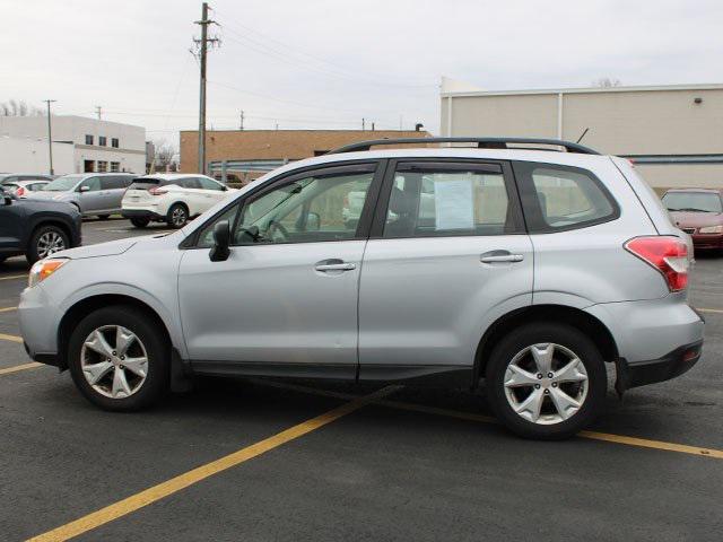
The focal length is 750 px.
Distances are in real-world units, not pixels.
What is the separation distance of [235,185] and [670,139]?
1961 centimetres

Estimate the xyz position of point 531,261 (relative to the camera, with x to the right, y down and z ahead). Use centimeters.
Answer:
(103, -6, 450)

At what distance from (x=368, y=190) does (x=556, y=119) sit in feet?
78.1

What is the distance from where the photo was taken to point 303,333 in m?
4.78

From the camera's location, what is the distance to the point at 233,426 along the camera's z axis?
493 centimetres

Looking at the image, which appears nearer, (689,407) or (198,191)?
(689,407)

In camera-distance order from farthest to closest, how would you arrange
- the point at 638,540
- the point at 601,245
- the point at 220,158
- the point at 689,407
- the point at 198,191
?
the point at 220,158
the point at 198,191
the point at 689,407
the point at 601,245
the point at 638,540

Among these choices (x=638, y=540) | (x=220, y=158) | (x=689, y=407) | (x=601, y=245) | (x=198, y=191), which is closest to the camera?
(x=638, y=540)

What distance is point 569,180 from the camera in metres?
4.73

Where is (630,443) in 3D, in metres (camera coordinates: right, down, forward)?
(1.67, 1.07, 4.62)

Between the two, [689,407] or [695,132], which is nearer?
[689,407]

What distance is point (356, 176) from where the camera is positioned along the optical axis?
497 cm

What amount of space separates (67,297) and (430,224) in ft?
8.31

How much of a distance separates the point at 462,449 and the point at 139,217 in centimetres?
1927

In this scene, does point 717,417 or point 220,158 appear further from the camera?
point 220,158

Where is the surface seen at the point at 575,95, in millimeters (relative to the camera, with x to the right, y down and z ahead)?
(7724, -6338, 26953)

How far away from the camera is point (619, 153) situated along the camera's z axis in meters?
26.8

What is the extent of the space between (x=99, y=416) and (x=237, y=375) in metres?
1.00

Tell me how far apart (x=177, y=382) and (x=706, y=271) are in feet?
39.0

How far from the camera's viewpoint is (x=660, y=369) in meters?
4.46

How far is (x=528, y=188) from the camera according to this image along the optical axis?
4.70 meters

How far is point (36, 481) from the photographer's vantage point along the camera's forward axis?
3.94 meters

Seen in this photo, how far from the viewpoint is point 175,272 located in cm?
496
